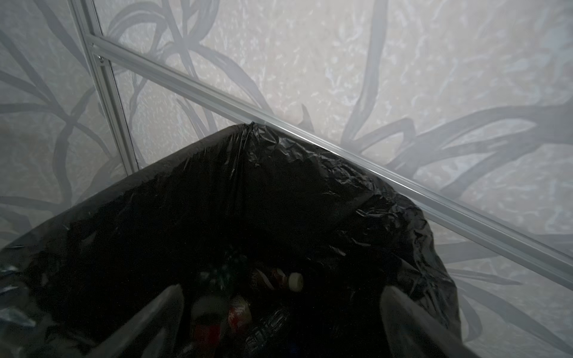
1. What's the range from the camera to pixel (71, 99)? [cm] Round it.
approximately 48 cm
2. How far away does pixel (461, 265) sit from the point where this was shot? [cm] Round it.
approximately 34 cm
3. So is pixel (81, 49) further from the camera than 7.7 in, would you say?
yes
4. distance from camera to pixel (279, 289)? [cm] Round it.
approximately 43 cm
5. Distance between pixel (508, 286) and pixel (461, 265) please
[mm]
approximately 65 mm
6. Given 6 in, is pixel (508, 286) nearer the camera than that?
no
